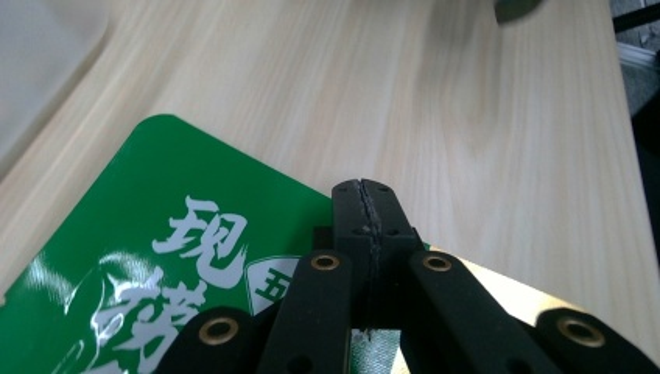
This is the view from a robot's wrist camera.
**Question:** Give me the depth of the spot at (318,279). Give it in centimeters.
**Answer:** About 6.6 centimeters.

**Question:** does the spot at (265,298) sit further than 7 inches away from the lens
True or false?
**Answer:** False.

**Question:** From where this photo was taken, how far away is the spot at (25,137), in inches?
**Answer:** About 4.4 inches.

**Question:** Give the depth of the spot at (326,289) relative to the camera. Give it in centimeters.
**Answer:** About 6.3 centimeters.

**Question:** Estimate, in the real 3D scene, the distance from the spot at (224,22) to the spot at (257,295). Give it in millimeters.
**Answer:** About 117 millimeters.

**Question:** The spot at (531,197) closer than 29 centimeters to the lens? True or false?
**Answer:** True.

